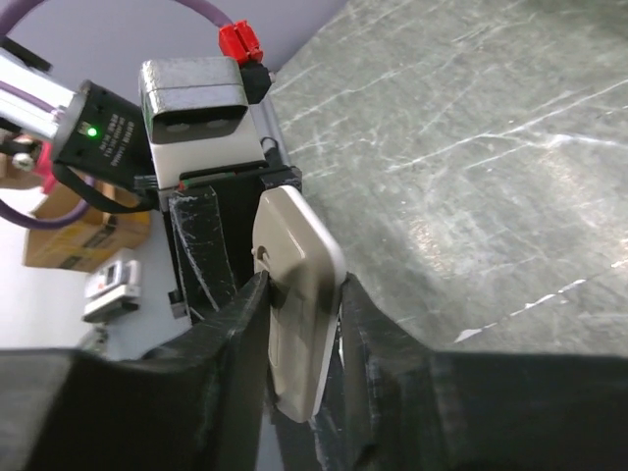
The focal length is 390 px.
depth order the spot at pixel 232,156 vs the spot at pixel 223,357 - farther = The spot at pixel 232,156
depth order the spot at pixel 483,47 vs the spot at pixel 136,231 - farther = The spot at pixel 136,231
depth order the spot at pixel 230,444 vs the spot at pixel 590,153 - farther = The spot at pixel 590,153
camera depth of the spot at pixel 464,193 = 36.8 cm
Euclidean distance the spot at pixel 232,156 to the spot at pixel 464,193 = 24.5 cm
